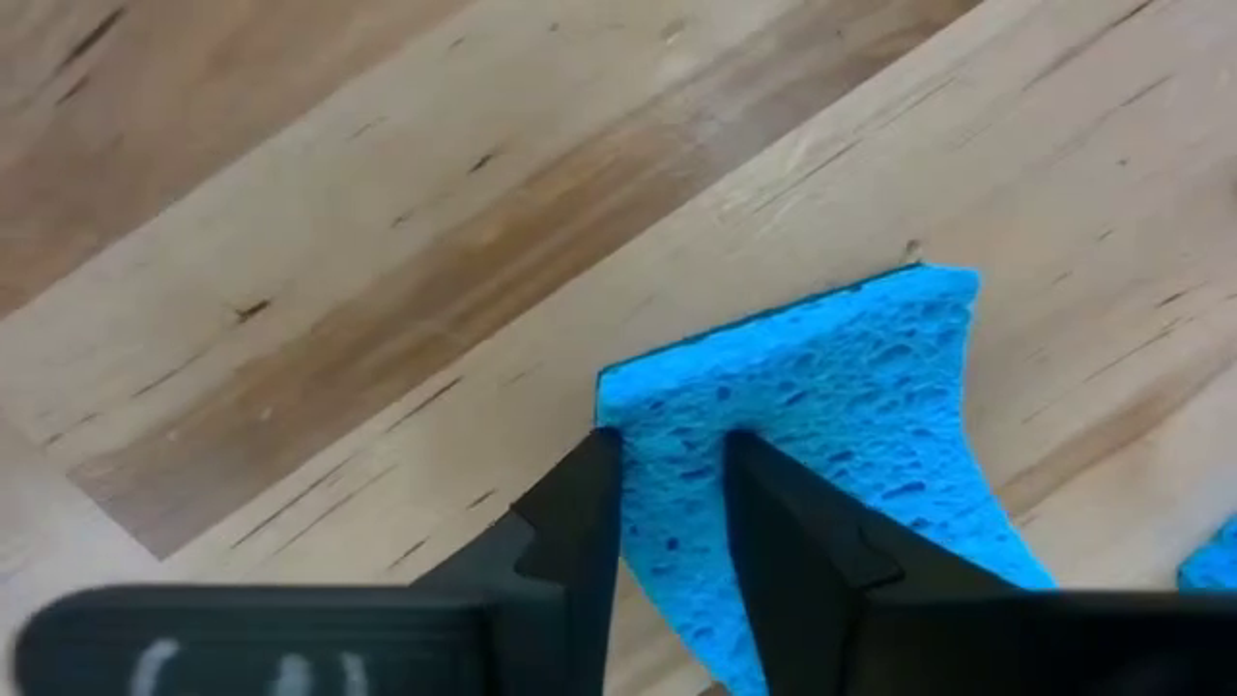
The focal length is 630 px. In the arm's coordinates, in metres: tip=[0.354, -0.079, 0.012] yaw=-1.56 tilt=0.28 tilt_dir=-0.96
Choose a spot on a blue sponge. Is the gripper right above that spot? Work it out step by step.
Blue sponge: at (832, 374)
Going straight down, the gripper lands at: (676, 456)
Gap right in the picture ~ 0.029 m
Gap up in the picture ~ 0.014 m
Picture right, in the arm's axes = (cos(yaw), sin(yaw)) = (cos(-1.56), sin(-1.56)) = (0.011, -1.000)
Picture up, in the arm's axes = (-sin(yaw), cos(yaw)) = (1.000, 0.011)
Move = gap right * picture right + gap up * picture up = 0.029 * (0.011, -1.000) + 0.014 * (1.000, 0.011) = (0.014, -0.029) m
New position = tip + move = (0.354, -0.079) + (0.014, -0.029) = (0.368, -0.108) m
Length of the move = sqrt(0.014**2 + (-0.029)**2) = 0.032 m
Lined up (within 0.02 m)? 0.032 >= 0.02, so no
